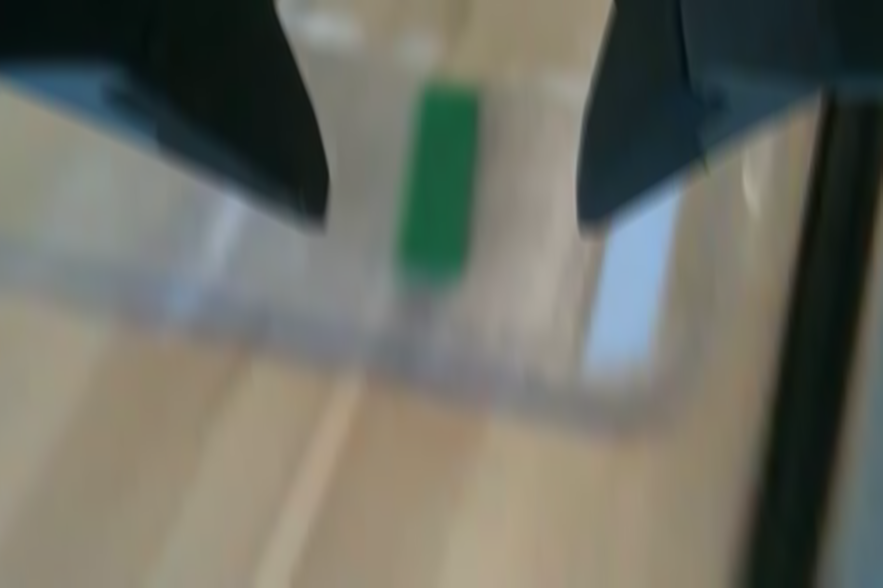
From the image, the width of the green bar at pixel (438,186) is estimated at three centimetres.
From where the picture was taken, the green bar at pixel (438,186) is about twenty-three centimetres away.
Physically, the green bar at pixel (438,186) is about nine centimetres in length.
